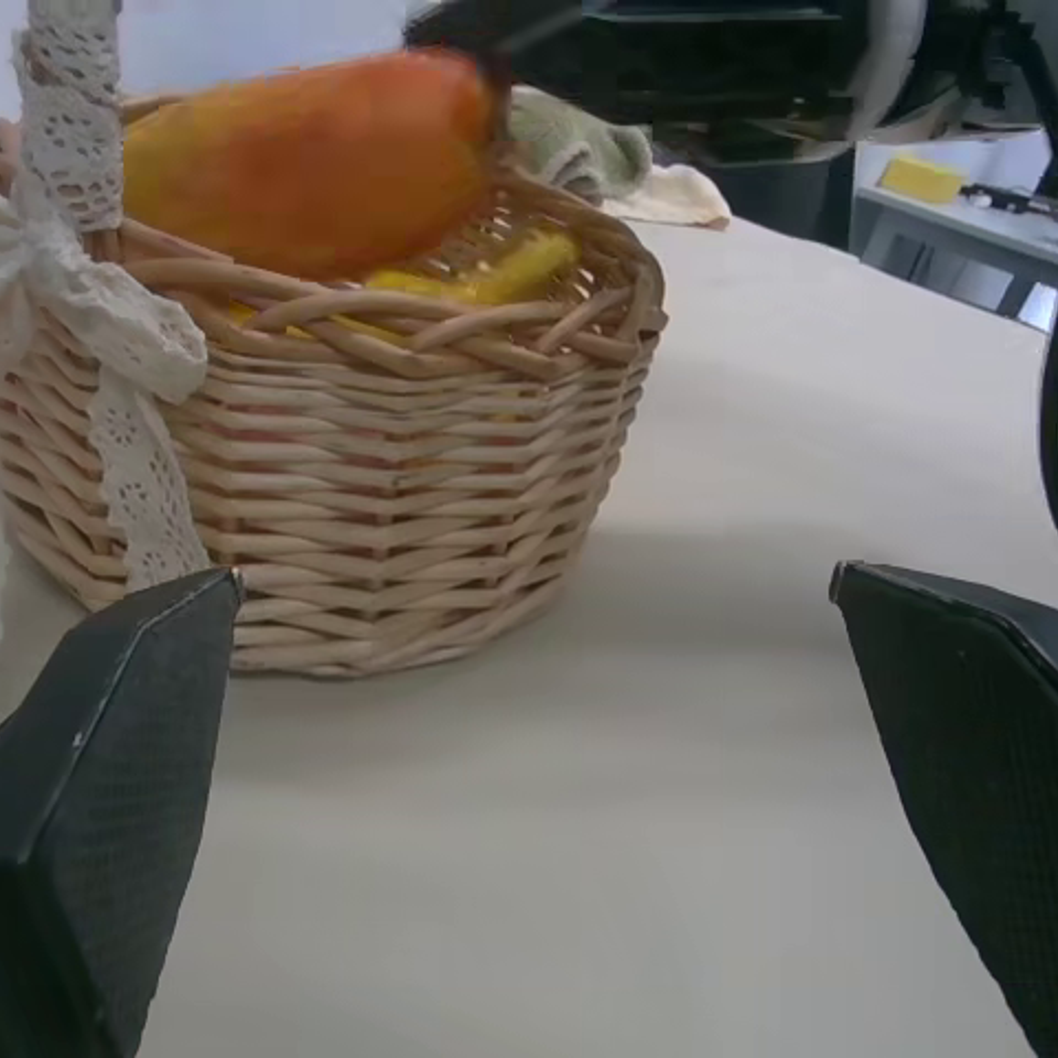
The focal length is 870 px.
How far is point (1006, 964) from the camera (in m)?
0.072
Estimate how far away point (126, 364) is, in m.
0.155
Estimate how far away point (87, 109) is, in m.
0.144
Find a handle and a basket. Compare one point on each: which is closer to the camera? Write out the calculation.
Handle: at (67, 54), depth ≈ 13.9 cm
Basket: at (400, 486), depth ≈ 17.8 cm
Compare the depths: 13.9 < 17.8
Answer: handle
